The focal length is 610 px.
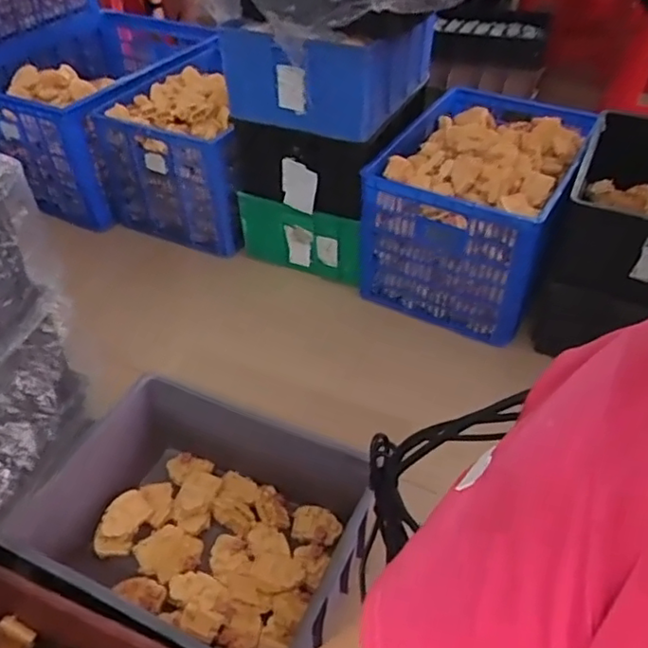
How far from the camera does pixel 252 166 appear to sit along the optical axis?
1.78m

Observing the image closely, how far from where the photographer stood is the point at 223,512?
3.950 feet

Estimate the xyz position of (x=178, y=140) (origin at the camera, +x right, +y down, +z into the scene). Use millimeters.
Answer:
(-423, -533, 1774)

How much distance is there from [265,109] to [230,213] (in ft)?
1.11

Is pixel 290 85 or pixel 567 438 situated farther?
pixel 290 85

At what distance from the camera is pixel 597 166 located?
5.639 ft

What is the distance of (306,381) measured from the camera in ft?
5.32

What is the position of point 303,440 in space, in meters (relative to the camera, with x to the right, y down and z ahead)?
(-0.039, 0.220, 1.157)

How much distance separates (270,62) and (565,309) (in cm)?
95.6

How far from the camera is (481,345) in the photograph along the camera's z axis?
5.546 feet

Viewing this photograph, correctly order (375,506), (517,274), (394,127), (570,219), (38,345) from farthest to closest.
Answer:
(394,127), (517,274), (570,219), (38,345), (375,506)

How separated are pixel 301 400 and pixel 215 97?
3.592 ft

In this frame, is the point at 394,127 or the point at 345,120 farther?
the point at 394,127

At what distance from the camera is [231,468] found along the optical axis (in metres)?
1.30

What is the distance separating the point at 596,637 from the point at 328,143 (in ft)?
5.05

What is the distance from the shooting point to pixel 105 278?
193.1 cm

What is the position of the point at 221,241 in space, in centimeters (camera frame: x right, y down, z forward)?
(-32.0, -25.8, 189.8)

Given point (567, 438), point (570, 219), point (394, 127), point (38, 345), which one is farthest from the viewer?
point (394, 127)

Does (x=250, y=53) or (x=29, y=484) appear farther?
(x=250, y=53)

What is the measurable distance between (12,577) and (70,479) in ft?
0.76

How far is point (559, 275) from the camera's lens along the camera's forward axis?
145.2cm

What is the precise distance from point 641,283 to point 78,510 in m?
1.29

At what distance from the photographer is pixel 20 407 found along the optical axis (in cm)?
96.1
